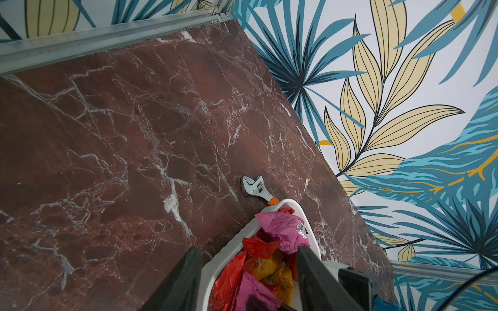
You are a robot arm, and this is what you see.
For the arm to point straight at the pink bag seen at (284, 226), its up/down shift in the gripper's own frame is 116 mm down.
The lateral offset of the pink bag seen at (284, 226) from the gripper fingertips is 53 mm right.
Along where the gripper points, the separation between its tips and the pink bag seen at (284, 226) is 123 mm.
